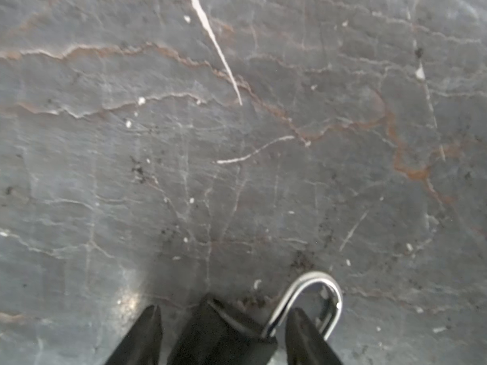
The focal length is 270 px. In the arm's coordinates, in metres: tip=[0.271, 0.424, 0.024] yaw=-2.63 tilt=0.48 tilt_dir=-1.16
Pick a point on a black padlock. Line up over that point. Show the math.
Black padlock: pixel (219, 345)
Where the gripper would land: (222, 319)
Offset right in the picture: about -0.001 m
Offset up in the picture: about -0.008 m
Picture right, in the arm's axes = (cos(yaw), sin(yaw)) = (cos(-2.63), sin(-2.63)) = (-0.872, -0.490)
Picture up, in the arm's axes = (-sin(yaw), cos(yaw)) = (0.490, -0.872)
Move = offset right * picture right + offset up * picture up = -0.001 * (-0.872, -0.490) + (-0.008) * (0.490, -0.872) = (-0.003, 0.007) m
Target = tip + move = (0.271, 0.424) + (-0.003, 0.007) = (0.268, 0.431) m
Length of the move = sqrt((-0.003)^2 + 0.007^2) = 0.008 m
Lined up to begin with (within 0.02 m)? 0.008 < 0.02, so yes
